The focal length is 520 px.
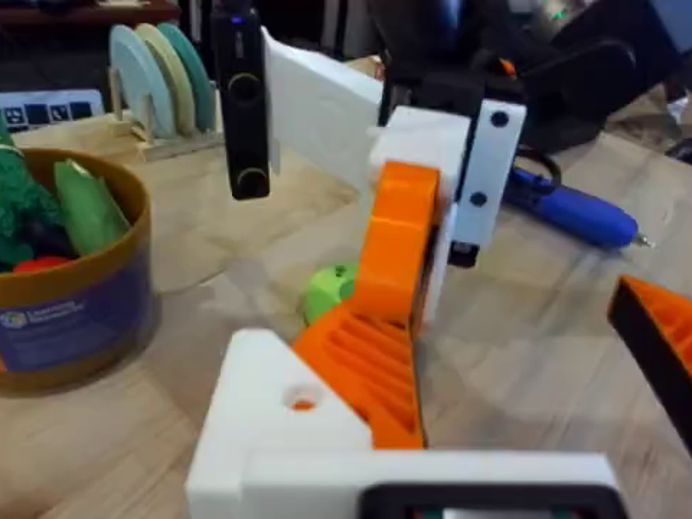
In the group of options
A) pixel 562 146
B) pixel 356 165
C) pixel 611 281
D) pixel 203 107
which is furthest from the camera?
pixel 562 146

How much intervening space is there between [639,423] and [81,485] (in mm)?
361

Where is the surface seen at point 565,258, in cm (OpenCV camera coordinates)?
(22.8, -0.1, 53.3)

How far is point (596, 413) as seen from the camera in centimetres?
37.0

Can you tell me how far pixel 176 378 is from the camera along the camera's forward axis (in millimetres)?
345

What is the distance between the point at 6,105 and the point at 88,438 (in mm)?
1359

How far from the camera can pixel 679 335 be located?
0.432 ft

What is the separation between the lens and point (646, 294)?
146 mm

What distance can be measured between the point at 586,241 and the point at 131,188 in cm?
46.0

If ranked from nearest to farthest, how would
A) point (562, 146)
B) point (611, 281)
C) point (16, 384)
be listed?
point (16, 384), point (611, 281), point (562, 146)

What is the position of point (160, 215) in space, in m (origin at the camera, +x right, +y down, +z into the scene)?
(-0.169, -0.040, 0.490)

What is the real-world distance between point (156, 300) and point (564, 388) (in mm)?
313

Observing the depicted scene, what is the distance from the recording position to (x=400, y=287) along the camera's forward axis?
0.457ft

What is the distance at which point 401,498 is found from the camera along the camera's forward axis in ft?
0.257

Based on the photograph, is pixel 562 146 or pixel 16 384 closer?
pixel 16 384

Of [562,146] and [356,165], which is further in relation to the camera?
[562,146]

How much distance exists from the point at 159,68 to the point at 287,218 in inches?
7.69

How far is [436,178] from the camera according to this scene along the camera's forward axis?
16.5 centimetres

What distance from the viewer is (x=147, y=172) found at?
1.803ft

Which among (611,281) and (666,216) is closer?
(611,281)

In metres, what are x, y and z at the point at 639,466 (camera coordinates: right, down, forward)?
(0.195, 0.137, 0.338)

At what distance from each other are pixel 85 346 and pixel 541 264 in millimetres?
407

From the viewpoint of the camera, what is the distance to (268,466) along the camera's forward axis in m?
0.087
